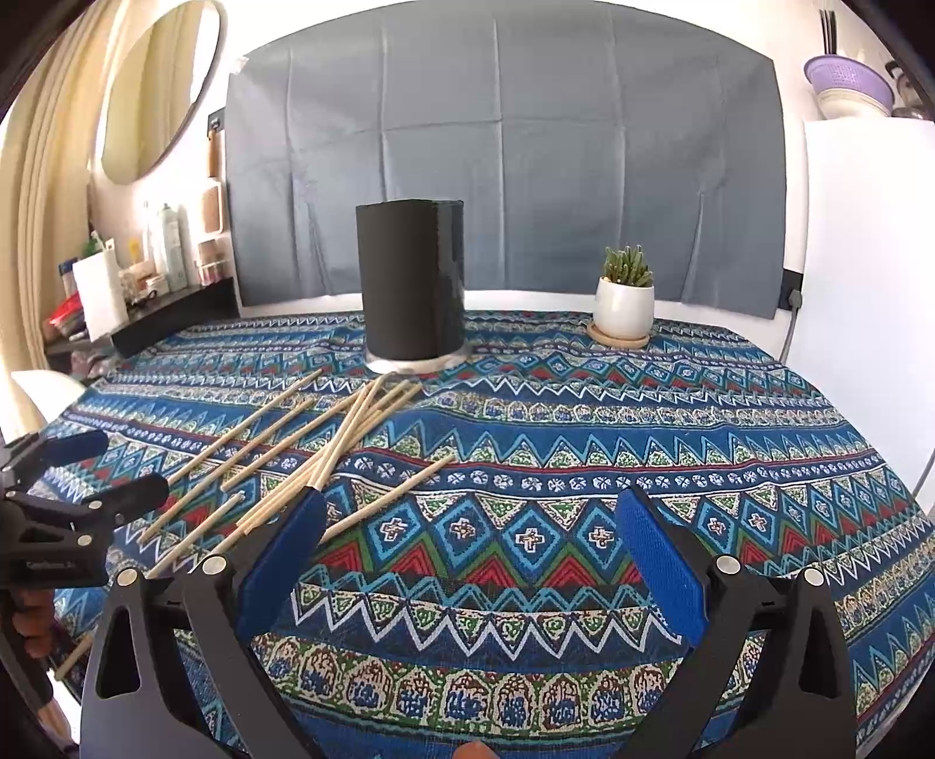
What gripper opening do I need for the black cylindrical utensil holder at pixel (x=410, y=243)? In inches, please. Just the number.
3.9

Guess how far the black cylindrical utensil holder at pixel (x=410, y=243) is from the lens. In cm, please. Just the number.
29.3

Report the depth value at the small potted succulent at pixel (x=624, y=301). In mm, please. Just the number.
378

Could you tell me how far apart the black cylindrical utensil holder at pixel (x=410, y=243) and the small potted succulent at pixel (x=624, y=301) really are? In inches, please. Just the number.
9.8

